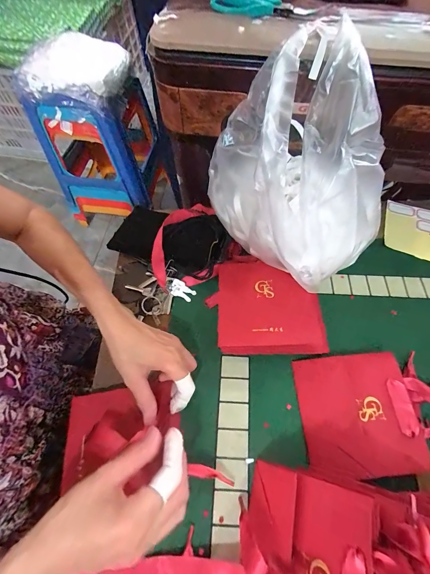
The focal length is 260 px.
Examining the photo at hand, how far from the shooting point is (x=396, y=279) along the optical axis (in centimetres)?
43.9

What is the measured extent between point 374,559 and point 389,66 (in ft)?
1.621

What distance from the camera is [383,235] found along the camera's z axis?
0.481 metres

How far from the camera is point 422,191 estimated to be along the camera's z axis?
1.697 ft

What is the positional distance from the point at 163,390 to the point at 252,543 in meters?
0.175

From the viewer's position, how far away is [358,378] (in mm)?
358

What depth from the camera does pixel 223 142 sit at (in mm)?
333

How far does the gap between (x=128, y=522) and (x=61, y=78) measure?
945mm

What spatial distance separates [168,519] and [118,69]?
3.196ft

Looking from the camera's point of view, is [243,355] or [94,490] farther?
[243,355]

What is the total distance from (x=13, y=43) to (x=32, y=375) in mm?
1209

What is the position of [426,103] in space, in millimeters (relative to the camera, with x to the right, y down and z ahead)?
(274, -238, 316)

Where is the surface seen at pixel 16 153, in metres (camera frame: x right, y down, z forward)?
(-0.961, -0.657, 1.299)

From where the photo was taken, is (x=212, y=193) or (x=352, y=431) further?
(x=212, y=193)

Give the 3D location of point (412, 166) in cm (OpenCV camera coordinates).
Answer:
(31.9, -19.6, 40.0)

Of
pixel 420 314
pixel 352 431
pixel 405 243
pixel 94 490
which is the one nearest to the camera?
pixel 94 490

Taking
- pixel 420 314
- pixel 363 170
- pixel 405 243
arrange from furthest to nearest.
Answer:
1. pixel 405 243
2. pixel 420 314
3. pixel 363 170

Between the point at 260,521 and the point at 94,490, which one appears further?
the point at 260,521

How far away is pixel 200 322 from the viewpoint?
41.8 centimetres

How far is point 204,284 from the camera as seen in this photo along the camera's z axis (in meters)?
0.445

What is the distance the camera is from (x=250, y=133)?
0.330 meters

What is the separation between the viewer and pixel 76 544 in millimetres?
218

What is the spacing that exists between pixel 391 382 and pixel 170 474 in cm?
29.5
